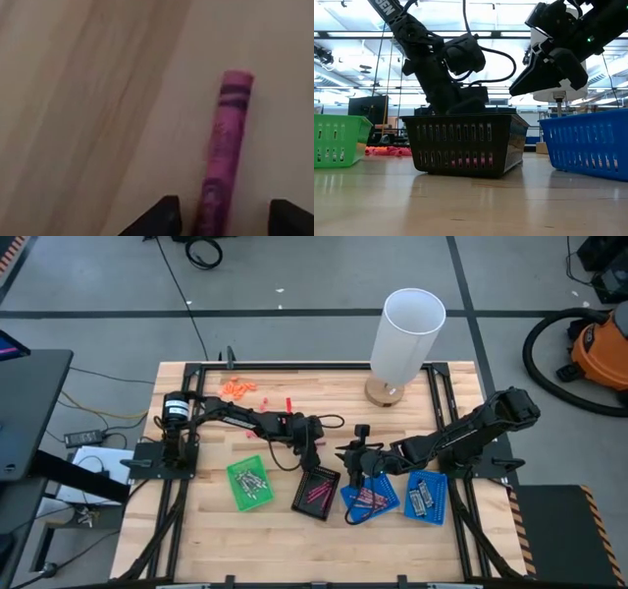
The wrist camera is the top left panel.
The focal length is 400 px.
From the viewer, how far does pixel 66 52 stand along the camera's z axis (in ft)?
0.374

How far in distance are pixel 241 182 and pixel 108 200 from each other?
0.116 ft

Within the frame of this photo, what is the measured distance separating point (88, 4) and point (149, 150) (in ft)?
0.145

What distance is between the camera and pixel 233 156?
4.10 inches

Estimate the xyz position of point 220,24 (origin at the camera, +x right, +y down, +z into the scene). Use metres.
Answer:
(0.018, -0.026, 0.114)

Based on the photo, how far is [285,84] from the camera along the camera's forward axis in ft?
0.360

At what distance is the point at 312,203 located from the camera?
103 millimetres

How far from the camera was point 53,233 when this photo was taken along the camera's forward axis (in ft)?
0.342

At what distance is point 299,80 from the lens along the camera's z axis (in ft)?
0.361

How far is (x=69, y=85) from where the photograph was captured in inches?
4.41

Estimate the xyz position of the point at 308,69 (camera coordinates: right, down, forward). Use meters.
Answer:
(0.042, -0.014, 0.110)

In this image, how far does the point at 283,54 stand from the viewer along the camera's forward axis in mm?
112

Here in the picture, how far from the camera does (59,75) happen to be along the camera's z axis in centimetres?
11.3

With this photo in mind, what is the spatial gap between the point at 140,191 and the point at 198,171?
0.016 metres

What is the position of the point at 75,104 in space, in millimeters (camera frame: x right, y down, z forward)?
(-22, -3, 111)

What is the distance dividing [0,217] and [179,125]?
5.2 cm

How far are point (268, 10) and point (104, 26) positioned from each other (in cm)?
4.6
